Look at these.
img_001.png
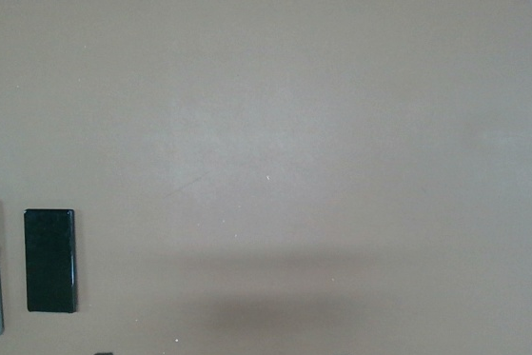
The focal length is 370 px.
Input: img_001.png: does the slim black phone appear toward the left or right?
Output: left
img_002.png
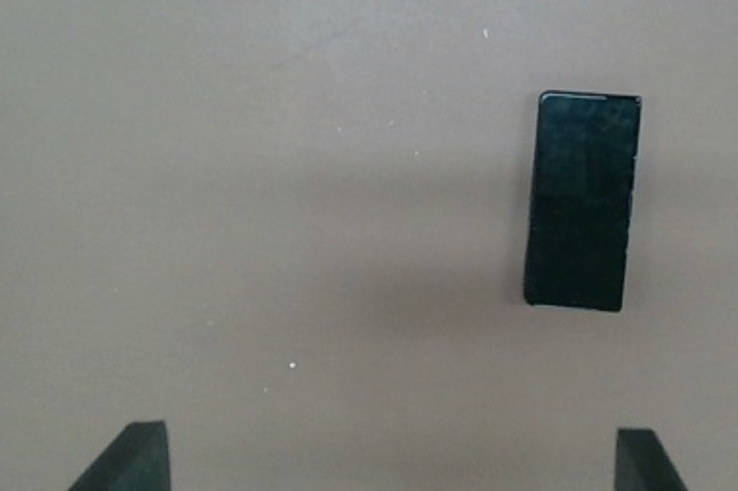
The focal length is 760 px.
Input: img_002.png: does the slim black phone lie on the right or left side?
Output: right
